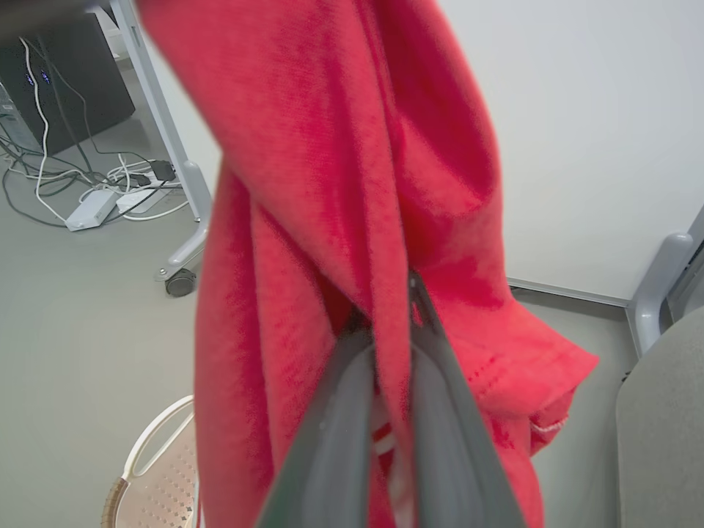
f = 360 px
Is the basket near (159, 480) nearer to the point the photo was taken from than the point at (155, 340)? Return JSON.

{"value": true}

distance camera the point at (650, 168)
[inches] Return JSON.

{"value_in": 18.0}

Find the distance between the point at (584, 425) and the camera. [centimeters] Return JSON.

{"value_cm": 52.4}

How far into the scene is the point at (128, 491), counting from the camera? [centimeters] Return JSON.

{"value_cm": 40.4}

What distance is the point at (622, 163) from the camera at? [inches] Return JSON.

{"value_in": 18.4}

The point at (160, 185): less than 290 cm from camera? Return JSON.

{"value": true}

